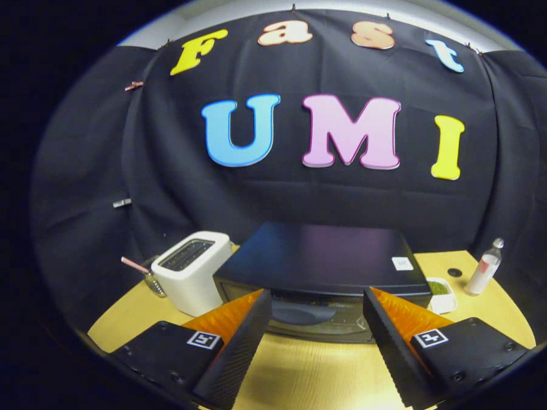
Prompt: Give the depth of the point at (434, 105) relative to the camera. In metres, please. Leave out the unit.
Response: 0.534

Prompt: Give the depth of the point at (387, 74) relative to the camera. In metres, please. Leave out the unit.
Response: 0.552

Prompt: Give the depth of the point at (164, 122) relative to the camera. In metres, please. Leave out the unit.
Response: 0.769

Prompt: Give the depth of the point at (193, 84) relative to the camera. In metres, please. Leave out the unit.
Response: 0.728

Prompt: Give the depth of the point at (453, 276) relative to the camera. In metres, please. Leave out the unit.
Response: 0.350

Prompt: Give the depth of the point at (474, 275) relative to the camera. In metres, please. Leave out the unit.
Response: 0.278

